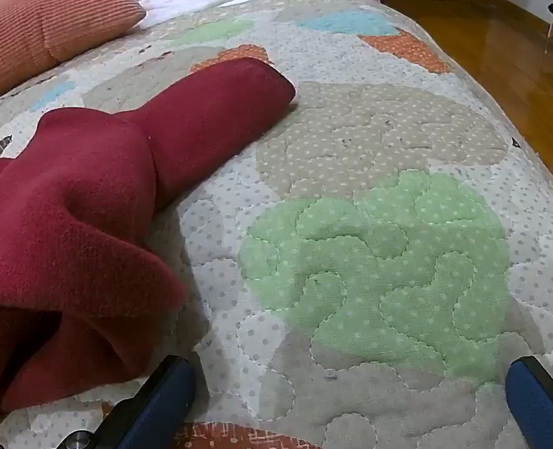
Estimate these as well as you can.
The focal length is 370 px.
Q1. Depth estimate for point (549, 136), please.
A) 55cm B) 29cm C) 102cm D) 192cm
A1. C

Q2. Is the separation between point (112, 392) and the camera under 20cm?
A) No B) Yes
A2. B

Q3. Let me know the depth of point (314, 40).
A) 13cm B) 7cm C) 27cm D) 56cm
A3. C

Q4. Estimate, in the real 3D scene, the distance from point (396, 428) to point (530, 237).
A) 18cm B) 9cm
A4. B

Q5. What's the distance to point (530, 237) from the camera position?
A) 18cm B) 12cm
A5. B

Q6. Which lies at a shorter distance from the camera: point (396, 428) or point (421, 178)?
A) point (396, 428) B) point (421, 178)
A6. A

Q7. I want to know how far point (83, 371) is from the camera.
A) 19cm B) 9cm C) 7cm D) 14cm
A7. B

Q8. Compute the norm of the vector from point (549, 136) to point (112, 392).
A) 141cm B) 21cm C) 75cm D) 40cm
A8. A

